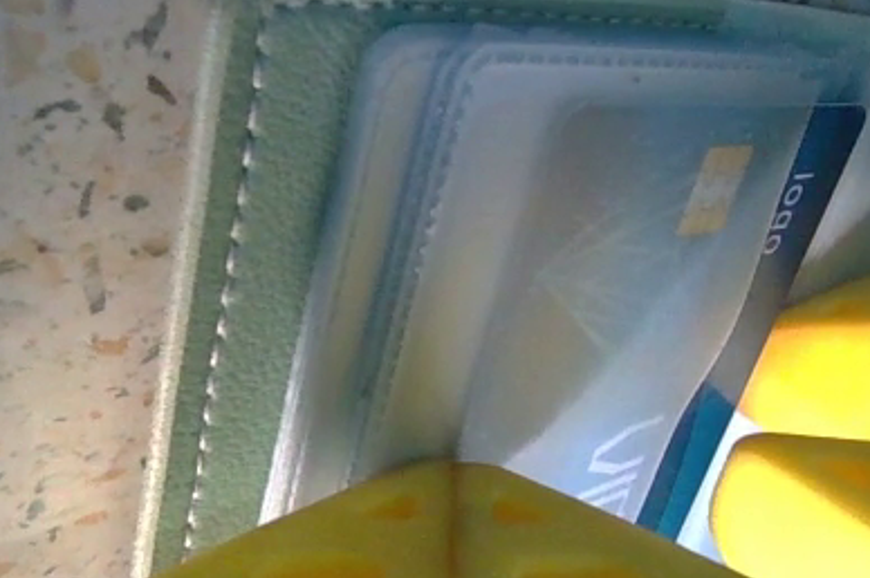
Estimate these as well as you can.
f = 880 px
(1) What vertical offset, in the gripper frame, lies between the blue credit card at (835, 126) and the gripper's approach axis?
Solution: Up: 3.0 centimetres.
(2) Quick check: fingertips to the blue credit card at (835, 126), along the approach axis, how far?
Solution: 3.7 centimetres.
